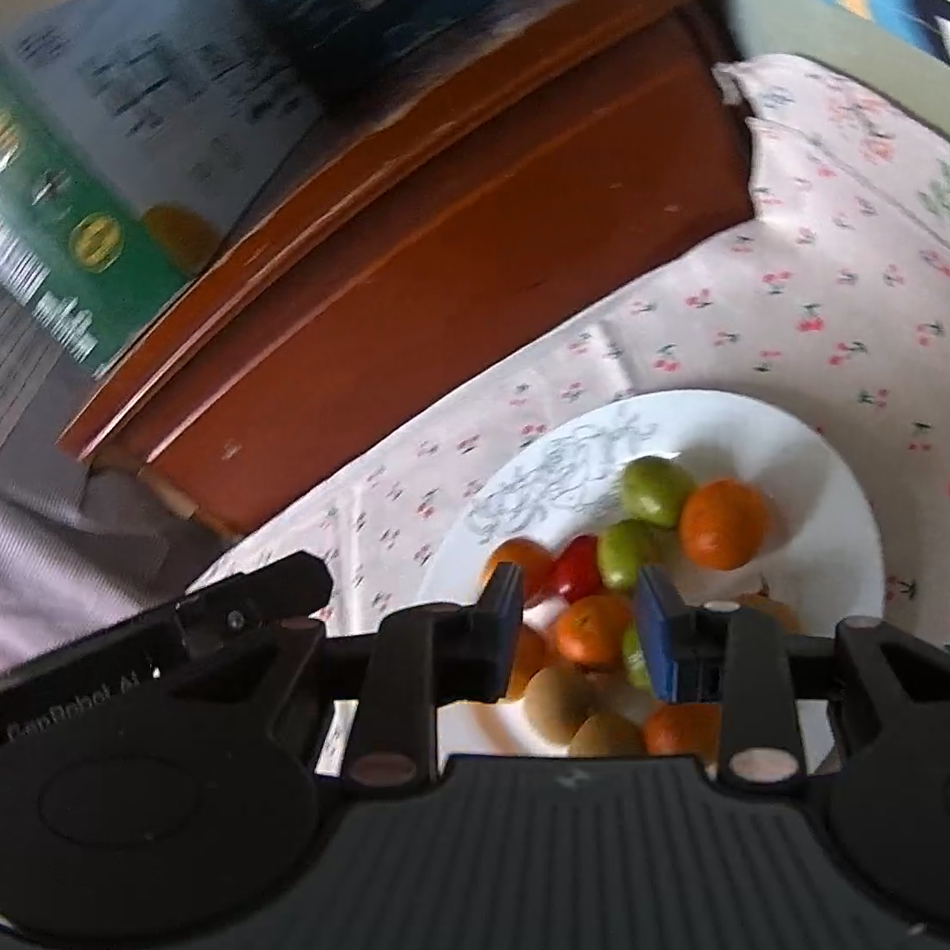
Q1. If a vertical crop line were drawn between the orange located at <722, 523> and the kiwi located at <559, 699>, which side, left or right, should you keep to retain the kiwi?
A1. left

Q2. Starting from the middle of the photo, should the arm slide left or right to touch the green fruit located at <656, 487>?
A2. right

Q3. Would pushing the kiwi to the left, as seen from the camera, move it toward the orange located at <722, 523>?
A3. no

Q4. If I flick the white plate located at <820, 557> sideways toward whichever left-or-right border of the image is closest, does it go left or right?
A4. right

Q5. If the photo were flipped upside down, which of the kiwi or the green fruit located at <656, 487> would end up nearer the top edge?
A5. the kiwi

